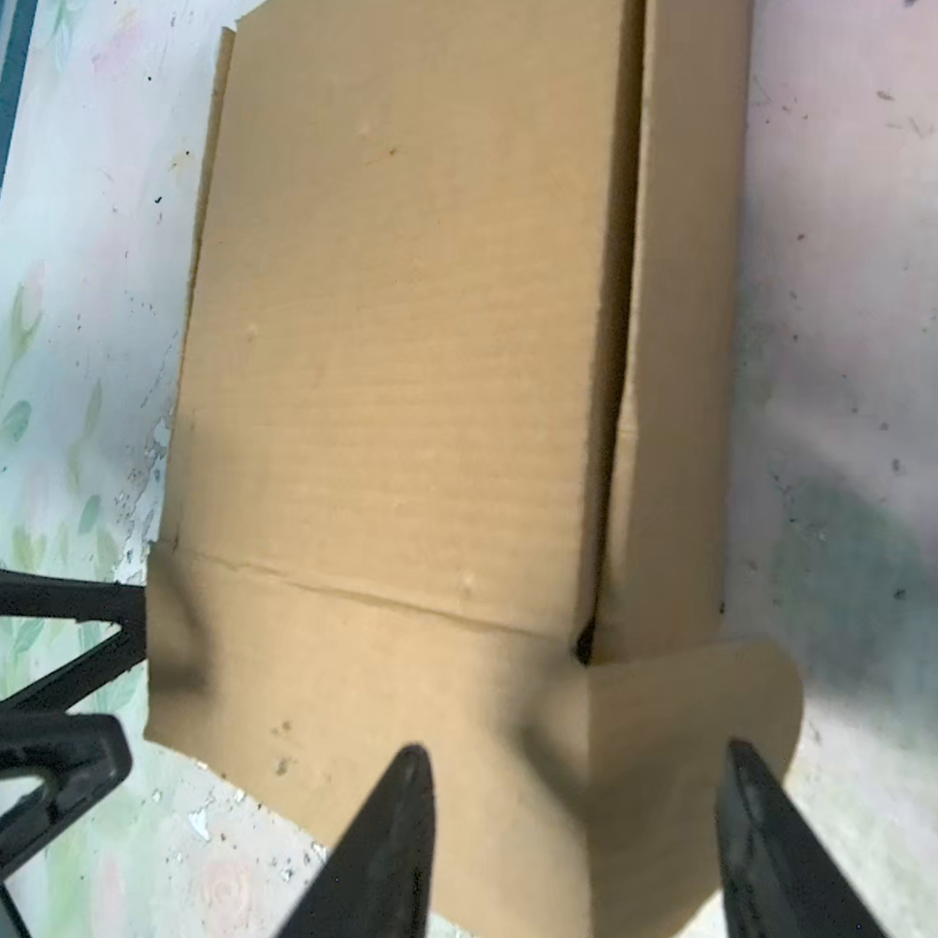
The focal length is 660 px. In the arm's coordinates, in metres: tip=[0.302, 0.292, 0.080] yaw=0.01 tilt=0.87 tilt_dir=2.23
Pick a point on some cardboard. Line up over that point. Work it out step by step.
Cardboard: pixel (447, 466)
Where the gripper would land: (587, 764)
Gap right in the image ≈ -0.030 m
Gap up in the image ≈ 0.044 m
Image right, in the arm's axes = (cos(yaw), sin(yaw)) = (cos(0.01), sin(0.01)) = (1.000, 0.010)
Image up, in the arm's axes = (-sin(yaw), cos(yaw)) = (-0.010, 1.000)
Move = gap right * image right + gap up * image up = -0.030 * (1.000, 0.010) + 0.044 * (-0.010, 1.000) = (-0.030, 0.044) m
New position = tip + move = (0.302, 0.292) + (-0.030, 0.044) = (0.272, 0.336) m
Distance to move = sqrt((-0.030)^2 + 0.044^2) = 0.053 m
Lined up already (within 0.02 m)? 0.053 >= 0.02, so no
